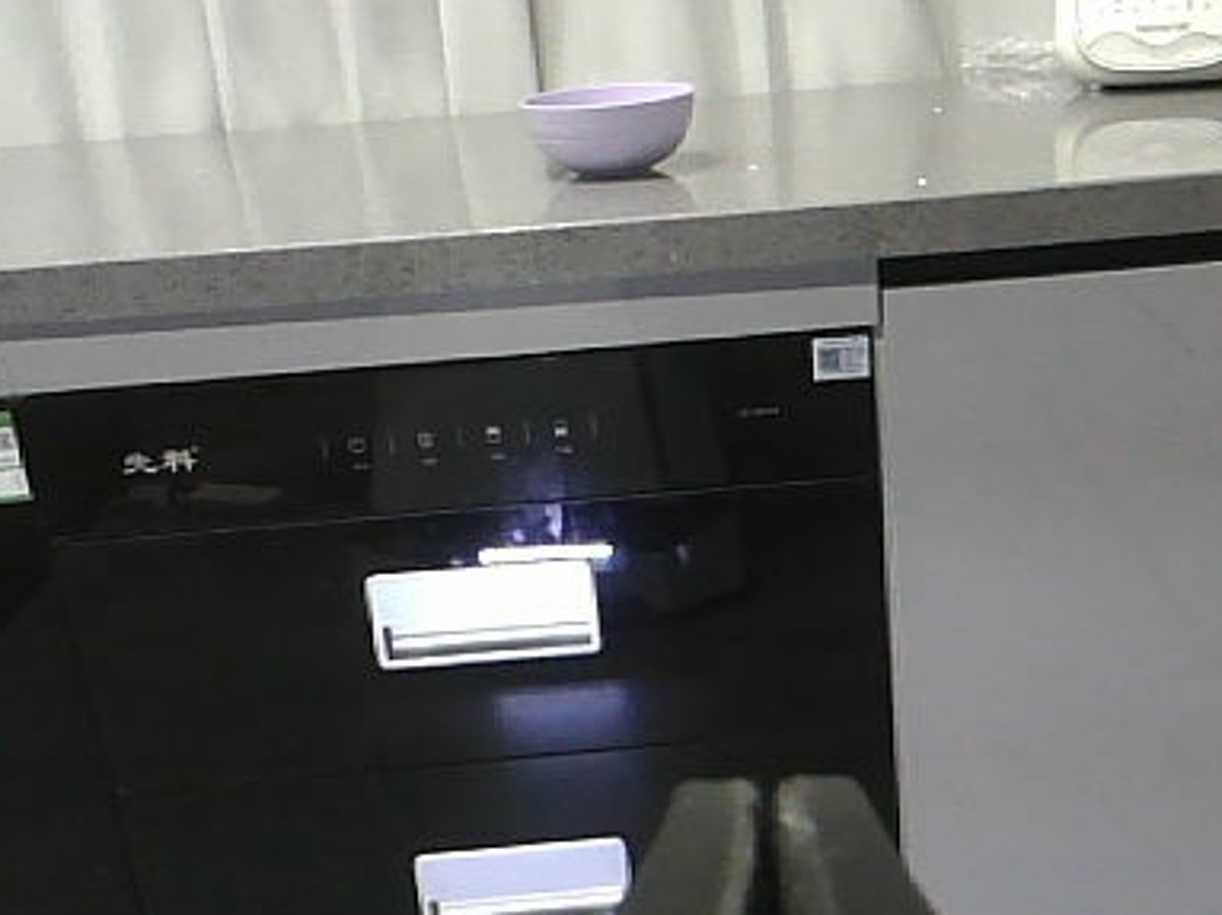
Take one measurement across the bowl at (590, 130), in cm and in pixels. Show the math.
True size ≈ 11.2 cm
Edge pixels: (531, 130), (684, 130)
Apparent size = 684 - 531 = 153 px
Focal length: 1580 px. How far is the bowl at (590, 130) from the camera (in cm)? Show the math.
Distance from the camera = focal length * true size / apparent size = 1580 * 11.2 / 153 = 115.7 cm
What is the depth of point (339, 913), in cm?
124.4
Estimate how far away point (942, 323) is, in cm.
107.9
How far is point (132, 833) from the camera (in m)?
1.208
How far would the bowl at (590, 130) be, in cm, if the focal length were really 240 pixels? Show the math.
Distance from the camera = focal length * true size / apparent size = 240 * 11.2 / 153 = 17.6 cm
